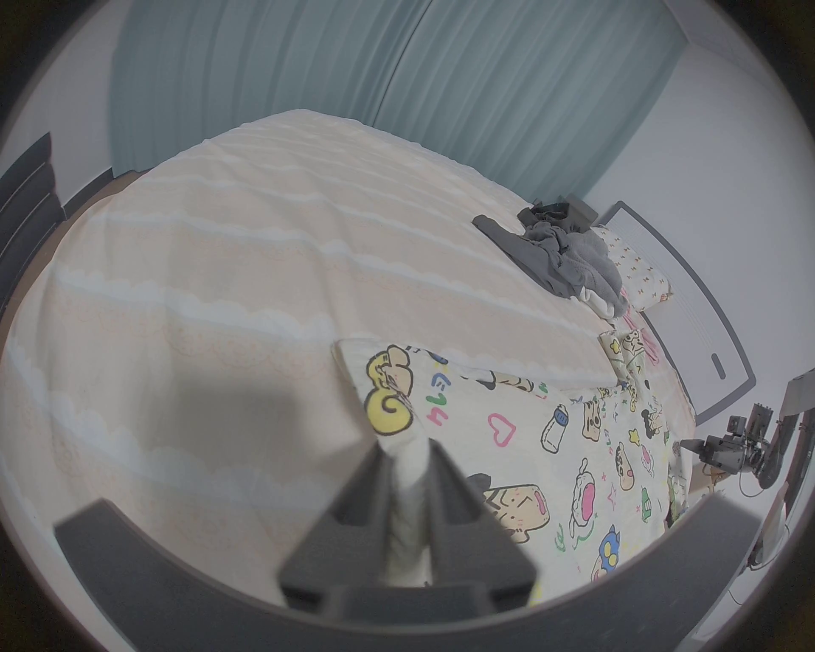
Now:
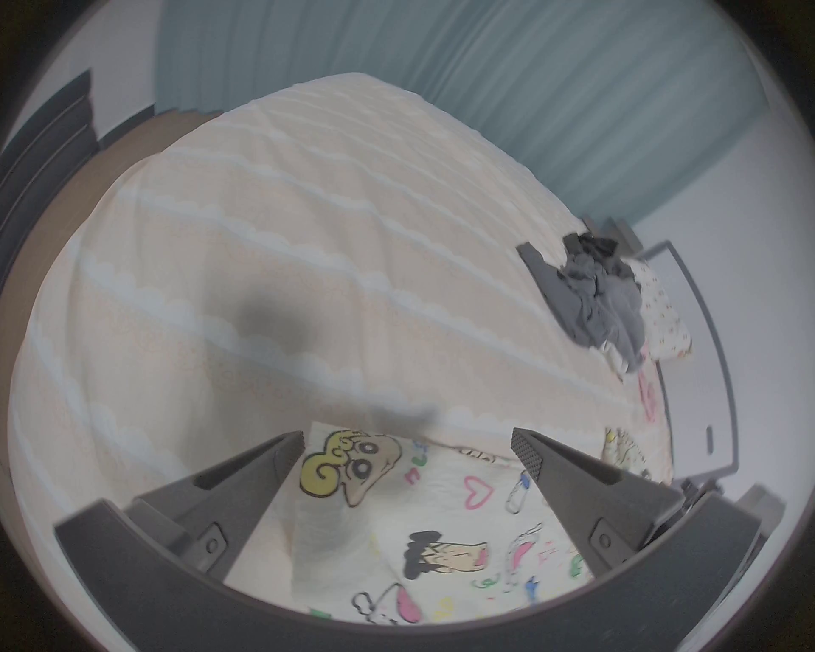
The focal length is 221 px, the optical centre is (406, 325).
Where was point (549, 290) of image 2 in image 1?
[513, 250]
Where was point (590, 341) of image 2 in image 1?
[568, 288]
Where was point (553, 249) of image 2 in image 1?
[509, 223]
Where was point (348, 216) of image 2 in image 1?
[302, 205]
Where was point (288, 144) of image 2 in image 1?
[240, 164]
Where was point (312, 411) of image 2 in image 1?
[280, 366]
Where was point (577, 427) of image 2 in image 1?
[585, 367]
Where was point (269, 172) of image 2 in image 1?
[226, 184]
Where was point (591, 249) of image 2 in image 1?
[545, 217]
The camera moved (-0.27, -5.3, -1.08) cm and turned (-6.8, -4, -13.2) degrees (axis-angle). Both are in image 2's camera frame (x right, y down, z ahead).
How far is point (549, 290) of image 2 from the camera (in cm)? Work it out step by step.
Same point in image 1: (513, 250)
Lens distortion: too large to triangulate
Estimated depth ≈ 28.3 cm
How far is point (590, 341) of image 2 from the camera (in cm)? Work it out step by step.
Same point in image 1: (568, 288)
Lens distortion: too large to triangulate
Estimated depth ≈ 28.5 cm
